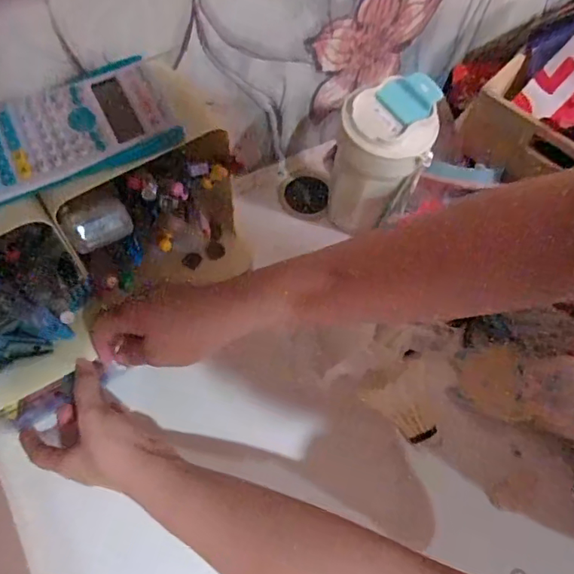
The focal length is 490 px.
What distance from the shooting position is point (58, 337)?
0.420 m

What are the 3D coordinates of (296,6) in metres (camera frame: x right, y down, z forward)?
(0.007, -0.244, 0.458)

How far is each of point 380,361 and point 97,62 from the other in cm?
35.0

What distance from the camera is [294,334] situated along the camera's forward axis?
1.554ft

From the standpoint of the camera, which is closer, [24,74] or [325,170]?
[24,74]

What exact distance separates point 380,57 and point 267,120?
0.464 feet

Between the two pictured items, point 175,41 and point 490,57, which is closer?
point 175,41

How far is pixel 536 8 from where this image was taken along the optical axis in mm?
636

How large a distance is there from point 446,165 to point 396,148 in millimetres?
118

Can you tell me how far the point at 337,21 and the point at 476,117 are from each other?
183 millimetres

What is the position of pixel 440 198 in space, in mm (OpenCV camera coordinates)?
(163, -92, 547)

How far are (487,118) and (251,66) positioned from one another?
258 millimetres

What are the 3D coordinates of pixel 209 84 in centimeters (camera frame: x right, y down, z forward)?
(-7.2, -18.2, 46.4)

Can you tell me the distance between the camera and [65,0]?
35.1cm

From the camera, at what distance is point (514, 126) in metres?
0.538

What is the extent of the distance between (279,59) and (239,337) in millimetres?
267

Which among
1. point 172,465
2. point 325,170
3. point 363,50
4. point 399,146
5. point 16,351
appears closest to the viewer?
point 172,465

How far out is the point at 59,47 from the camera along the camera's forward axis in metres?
0.367

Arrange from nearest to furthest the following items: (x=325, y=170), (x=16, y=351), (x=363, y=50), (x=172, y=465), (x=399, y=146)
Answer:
1. (x=172, y=465)
2. (x=16, y=351)
3. (x=399, y=146)
4. (x=363, y=50)
5. (x=325, y=170)

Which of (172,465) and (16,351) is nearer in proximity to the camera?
(172,465)

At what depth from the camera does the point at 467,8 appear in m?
0.587

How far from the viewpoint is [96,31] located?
1.234 feet

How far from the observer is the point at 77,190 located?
13.36 inches
